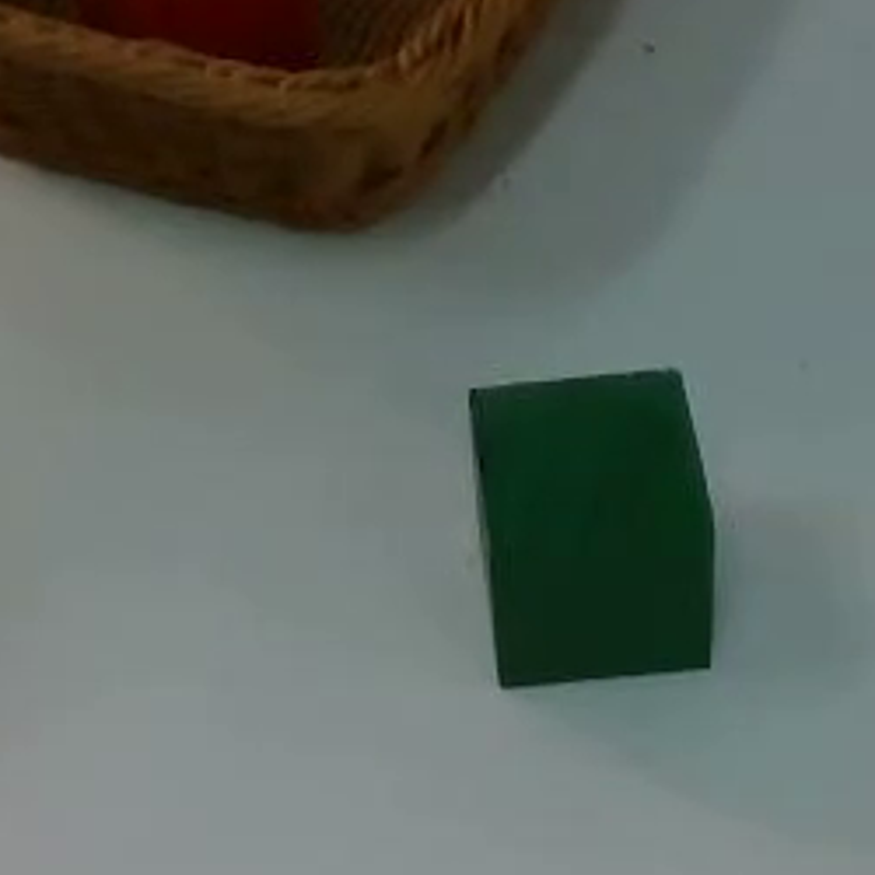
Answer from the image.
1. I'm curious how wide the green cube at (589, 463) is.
4.9 cm
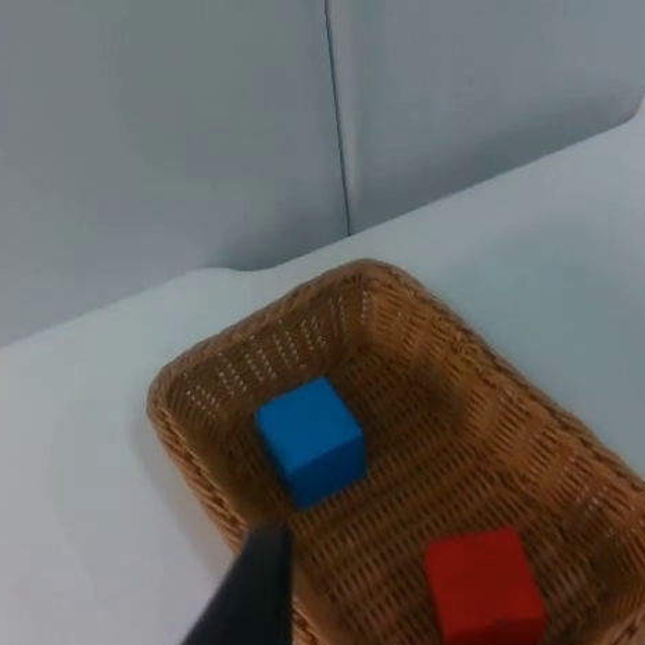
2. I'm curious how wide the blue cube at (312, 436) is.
5.4 cm
